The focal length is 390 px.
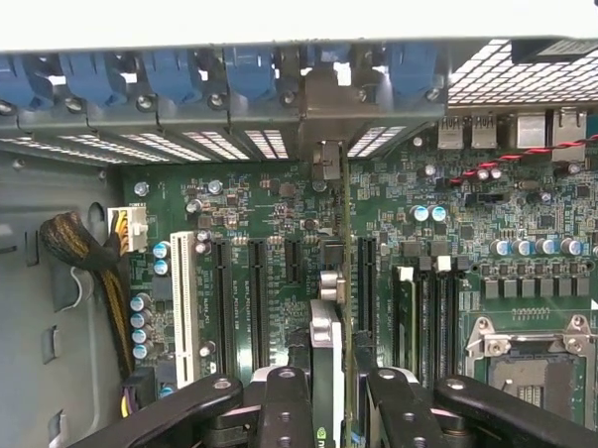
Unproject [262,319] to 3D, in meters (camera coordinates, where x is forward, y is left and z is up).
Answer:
(0.222, 0.021, -0.054)

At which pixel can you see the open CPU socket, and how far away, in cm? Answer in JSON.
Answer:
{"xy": [530, 366], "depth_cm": 22.2}

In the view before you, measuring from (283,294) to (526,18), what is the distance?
0.591 feet

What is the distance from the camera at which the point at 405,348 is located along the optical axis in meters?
0.22

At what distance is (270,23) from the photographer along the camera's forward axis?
6.9 centimetres

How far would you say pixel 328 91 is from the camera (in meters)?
0.11

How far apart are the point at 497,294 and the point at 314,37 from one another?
19.9 cm

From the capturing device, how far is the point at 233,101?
11.0 centimetres

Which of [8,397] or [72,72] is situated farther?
[8,397]

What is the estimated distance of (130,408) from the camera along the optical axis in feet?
0.65

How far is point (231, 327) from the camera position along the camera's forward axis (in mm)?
223

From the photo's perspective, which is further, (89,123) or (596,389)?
(596,389)

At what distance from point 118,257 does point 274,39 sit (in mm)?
143

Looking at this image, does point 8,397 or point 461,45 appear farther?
point 8,397

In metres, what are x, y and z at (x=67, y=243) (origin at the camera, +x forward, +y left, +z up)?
(0.155, 0.092, -0.008)

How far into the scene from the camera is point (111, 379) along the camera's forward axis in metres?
0.21

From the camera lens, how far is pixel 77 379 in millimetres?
186

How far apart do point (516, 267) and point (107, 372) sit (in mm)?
236

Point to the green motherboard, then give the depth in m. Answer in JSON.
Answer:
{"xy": [465, 197], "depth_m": 0.219}

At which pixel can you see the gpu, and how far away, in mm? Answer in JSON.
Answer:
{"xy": [326, 346], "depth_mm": 135}
